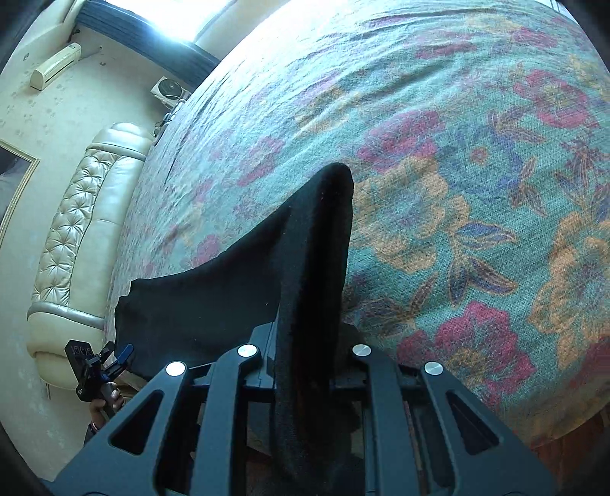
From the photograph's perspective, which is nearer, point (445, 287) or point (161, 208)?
point (445, 287)

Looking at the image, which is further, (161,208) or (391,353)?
(161,208)

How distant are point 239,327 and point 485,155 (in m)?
0.23

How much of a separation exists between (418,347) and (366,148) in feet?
0.48

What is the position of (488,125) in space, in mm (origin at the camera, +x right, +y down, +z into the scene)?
(129, -84, 110)

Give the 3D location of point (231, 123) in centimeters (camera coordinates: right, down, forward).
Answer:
(-14.1, -23.8, 39.8)

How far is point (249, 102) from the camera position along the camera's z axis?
0.38m

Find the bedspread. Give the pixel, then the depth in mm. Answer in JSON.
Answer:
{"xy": [457, 190], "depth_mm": 120}

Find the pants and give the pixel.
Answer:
[313, 237]

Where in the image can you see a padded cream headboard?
(76,228)

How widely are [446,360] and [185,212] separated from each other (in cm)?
43.5

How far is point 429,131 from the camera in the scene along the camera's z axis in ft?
0.46

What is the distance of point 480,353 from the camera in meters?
0.09

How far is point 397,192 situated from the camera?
0.485 ft

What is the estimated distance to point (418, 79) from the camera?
155 mm

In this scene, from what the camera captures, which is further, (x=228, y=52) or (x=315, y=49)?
(x=228, y=52)

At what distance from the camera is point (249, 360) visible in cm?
7.1

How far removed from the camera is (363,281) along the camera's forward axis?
0.14m

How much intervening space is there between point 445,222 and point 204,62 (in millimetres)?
3152

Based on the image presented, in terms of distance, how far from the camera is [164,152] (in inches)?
37.01
